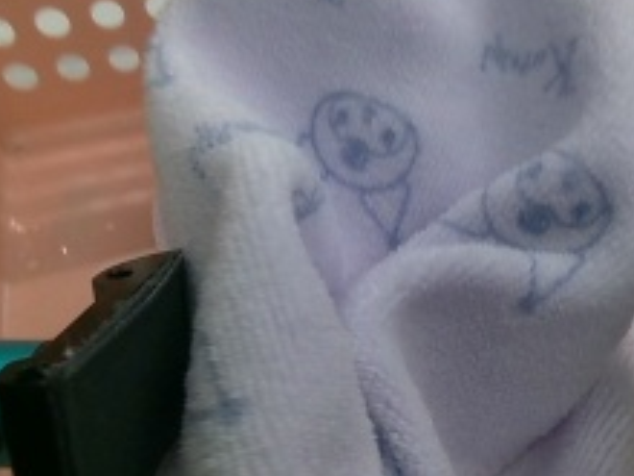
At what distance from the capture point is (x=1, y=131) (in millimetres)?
207

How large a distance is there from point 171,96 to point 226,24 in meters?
0.015

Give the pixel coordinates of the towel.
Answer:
(436, 232)

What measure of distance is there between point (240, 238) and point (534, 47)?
5.4 cm

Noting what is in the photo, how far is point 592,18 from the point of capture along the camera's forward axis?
9.2 centimetres

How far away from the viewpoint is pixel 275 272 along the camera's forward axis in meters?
0.084

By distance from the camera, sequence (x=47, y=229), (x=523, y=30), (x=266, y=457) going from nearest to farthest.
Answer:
(x=266, y=457)
(x=523, y=30)
(x=47, y=229)

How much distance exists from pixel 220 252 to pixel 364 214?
2.7 cm

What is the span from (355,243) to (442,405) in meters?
0.029

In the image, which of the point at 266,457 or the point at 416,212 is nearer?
the point at 266,457

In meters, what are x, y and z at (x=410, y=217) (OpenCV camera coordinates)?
(0.016, -0.003, 0.103)

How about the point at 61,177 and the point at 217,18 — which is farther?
the point at 61,177

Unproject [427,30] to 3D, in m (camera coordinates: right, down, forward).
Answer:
(0.018, -0.033, 0.101)

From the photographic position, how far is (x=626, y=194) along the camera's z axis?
3.34 inches

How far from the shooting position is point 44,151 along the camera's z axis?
8.15 inches

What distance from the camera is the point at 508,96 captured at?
99 mm

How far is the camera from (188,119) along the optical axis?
3.69 inches

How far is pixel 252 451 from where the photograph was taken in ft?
0.242
